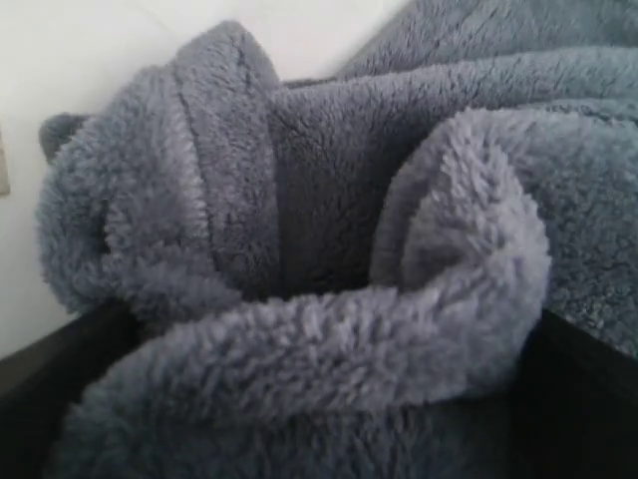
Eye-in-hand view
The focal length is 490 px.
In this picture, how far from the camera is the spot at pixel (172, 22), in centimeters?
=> 18.0 centimeters.
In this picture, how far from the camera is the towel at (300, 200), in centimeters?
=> 15.8 centimeters.
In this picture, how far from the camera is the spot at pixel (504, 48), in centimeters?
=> 17.5 centimeters.
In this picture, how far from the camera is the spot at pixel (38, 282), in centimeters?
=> 18.3 centimeters.
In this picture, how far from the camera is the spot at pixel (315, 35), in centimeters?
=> 17.8 centimeters.
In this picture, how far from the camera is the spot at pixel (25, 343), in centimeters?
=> 18.4 centimeters.
